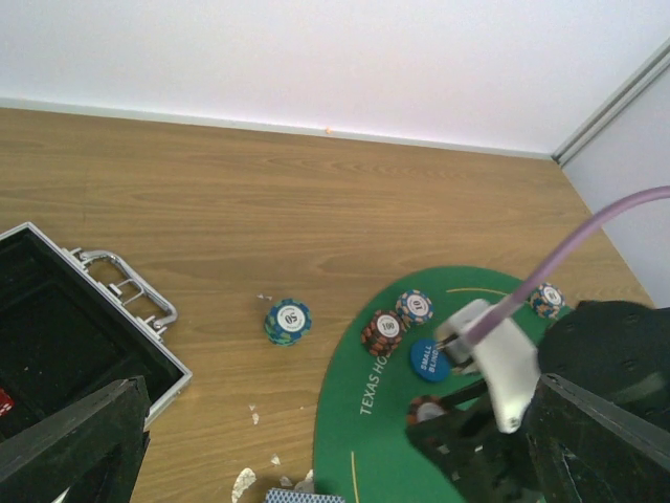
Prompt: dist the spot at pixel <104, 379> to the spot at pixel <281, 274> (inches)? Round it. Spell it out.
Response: Eight inches

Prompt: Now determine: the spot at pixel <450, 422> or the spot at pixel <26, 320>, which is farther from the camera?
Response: The spot at pixel <26, 320>

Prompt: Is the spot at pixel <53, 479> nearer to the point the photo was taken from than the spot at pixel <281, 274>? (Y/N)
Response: Y

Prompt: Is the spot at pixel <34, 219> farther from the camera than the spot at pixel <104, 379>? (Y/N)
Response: Y

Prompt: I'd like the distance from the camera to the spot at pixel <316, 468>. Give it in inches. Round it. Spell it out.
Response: Fourteen inches

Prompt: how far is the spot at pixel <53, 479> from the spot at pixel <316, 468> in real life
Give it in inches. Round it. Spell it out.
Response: Thirteen inches

